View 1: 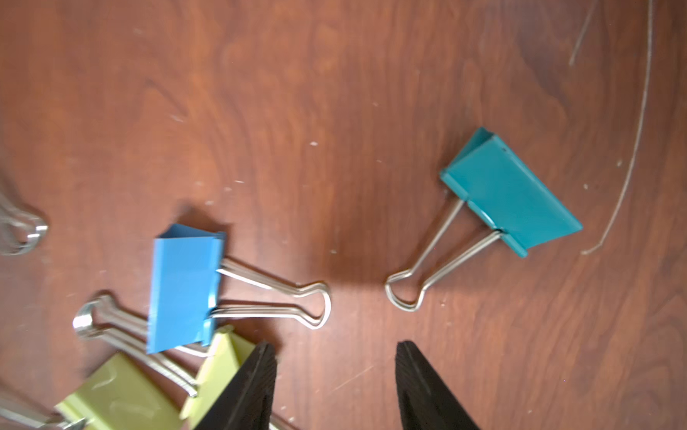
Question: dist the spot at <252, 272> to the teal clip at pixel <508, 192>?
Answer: 0.117m

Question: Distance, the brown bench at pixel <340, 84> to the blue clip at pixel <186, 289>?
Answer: 0.107m

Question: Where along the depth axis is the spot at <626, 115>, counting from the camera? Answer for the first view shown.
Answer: 0.115m

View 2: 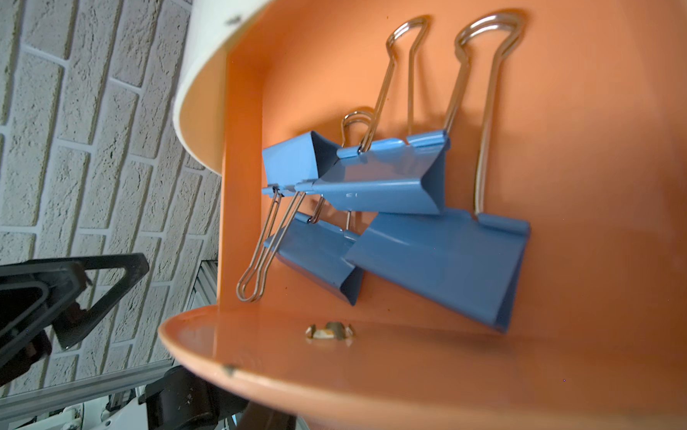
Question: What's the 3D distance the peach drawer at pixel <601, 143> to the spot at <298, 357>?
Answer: 0.099m

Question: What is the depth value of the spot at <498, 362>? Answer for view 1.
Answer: 0.138m

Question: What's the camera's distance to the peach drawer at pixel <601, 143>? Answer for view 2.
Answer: 0.069m

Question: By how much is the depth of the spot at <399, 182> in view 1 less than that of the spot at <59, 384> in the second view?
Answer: 0.414m

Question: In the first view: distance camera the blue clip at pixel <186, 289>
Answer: 0.114m

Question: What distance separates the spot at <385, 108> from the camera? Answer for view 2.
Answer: 0.113m

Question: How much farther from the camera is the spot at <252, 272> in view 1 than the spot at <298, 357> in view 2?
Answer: 0.048m

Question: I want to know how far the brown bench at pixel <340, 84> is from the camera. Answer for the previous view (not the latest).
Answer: 0.110m

